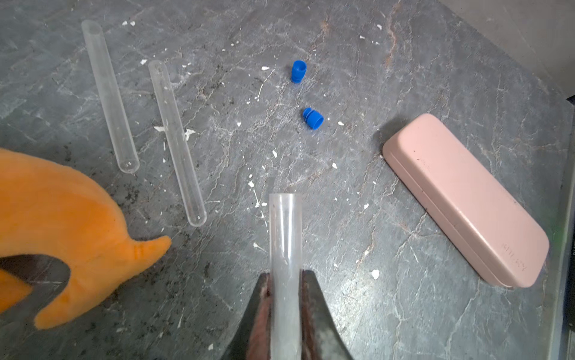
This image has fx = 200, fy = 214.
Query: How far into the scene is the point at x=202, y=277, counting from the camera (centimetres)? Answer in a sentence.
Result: The z-distance from the camera to the point at x=202, y=277 is 14.8cm.
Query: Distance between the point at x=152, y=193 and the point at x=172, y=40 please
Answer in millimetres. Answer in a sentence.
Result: A straight line from the point at x=152, y=193 to the point at x=172, y=40 would be 161mm long.
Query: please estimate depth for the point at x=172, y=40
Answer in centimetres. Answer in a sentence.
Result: Looking through the camera, the point at x=172, y=40 is about 21.8cm away.
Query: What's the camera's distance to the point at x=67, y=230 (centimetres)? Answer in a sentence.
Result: Measured from the camera, the point at x=67, y=230 is 11.7cm away.
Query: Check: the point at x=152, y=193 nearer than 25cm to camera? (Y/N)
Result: Y.
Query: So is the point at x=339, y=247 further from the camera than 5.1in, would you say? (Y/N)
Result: Y.
